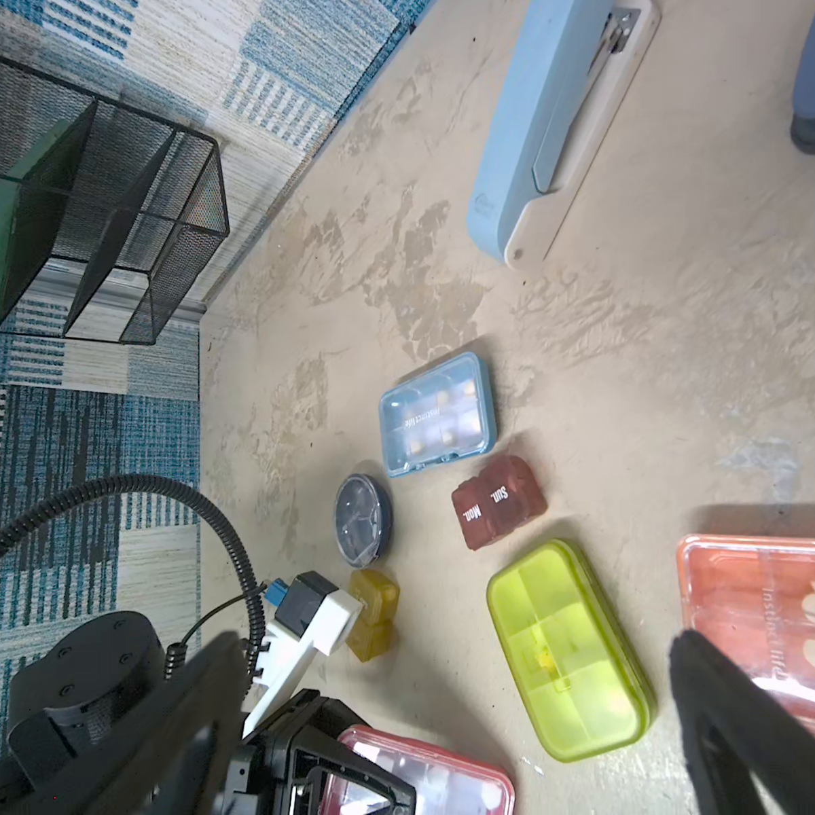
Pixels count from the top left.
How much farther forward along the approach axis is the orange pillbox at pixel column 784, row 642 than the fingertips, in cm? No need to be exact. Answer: Approximately 7 cm
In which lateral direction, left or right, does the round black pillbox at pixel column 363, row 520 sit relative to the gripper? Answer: Left
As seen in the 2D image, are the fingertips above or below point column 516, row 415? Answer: Below
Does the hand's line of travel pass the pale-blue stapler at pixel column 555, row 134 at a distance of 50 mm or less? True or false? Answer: False
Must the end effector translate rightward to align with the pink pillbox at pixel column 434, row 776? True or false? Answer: False
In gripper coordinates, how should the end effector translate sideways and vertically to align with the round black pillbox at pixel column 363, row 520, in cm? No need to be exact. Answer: 8 cm left and 17 cm down
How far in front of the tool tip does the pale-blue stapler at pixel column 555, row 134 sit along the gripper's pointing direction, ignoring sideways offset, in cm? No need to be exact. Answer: Approximately 24 cm
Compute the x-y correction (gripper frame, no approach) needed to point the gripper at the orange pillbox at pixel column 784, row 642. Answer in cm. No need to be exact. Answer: 13 cm right and 8 cm down
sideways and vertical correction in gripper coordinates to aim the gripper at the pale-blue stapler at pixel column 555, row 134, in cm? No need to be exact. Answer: 5 cm right and 10 cm up
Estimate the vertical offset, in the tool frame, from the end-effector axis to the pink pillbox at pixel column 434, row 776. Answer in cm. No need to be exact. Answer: 25 cm down
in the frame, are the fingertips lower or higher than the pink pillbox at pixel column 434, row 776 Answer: Higher
